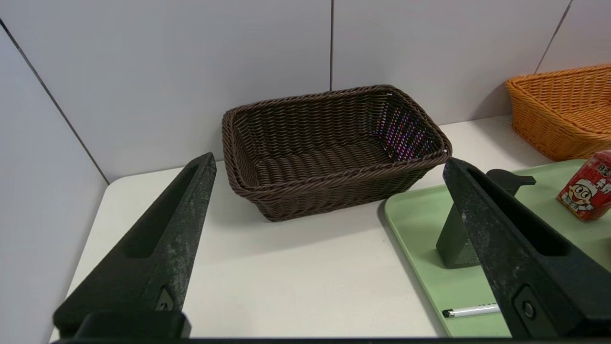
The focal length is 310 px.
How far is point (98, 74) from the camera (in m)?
0.414
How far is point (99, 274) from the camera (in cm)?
6.8
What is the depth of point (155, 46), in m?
0.406
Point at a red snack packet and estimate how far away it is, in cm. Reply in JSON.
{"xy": [584, 196], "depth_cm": 41.2}
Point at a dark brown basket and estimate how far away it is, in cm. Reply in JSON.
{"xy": [327, 151], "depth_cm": 54.8}
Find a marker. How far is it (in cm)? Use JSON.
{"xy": [484, 308], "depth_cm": 33.5}
